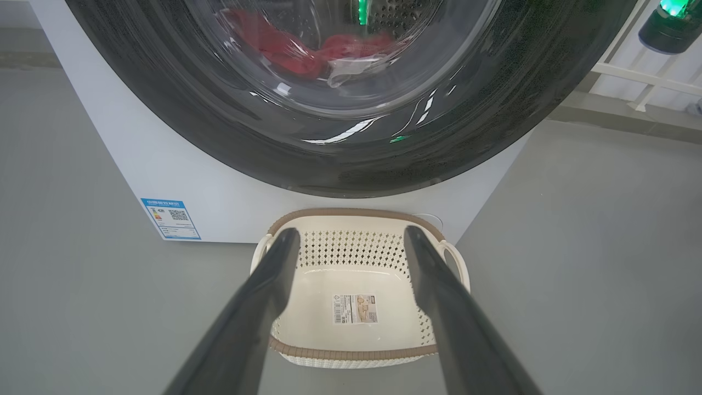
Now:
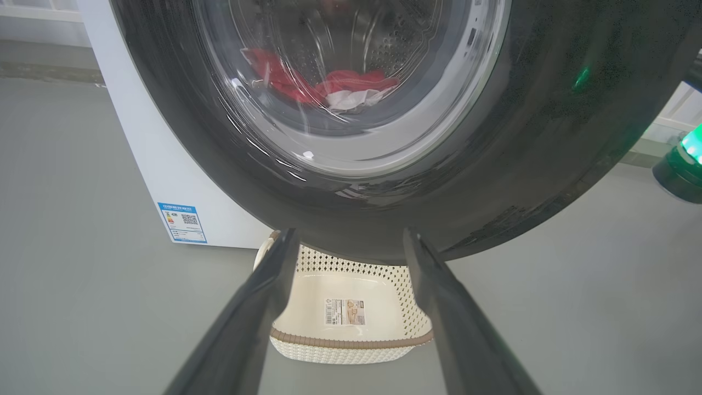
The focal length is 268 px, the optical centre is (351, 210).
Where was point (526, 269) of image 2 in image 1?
[544, 251]
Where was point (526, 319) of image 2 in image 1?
[548, 305]
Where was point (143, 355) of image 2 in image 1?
[139, 365]
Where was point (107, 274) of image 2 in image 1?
[95, 277]
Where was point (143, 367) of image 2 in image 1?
[139, 379]
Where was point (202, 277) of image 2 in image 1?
[198, 276]
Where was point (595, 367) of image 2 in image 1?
[621, 354]
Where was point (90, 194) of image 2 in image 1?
[73, 191]
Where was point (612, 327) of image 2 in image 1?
[636, 310]
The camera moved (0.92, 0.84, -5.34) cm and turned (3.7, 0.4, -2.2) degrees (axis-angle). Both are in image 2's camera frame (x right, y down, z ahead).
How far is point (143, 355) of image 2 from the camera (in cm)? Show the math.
Match in image 1: (139, 365)
Lens distortion: too large to triangulate
Estimated depth ≈ 41.7 cm
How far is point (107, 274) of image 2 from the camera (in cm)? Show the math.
Match in image 1: (95, 277)
Lens distortion: too large to triangulate
Estimated depth ≈ 49.3 cm
